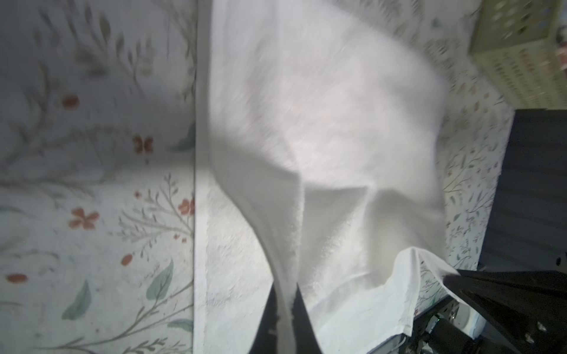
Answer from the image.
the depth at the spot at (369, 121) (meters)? It's 0.208 m away.
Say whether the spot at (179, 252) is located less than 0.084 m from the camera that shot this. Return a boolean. False
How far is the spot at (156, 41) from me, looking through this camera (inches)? Close to 4.9 in.
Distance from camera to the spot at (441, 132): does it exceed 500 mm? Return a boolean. False
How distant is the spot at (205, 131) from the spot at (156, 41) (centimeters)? About 5.7 cm apart.
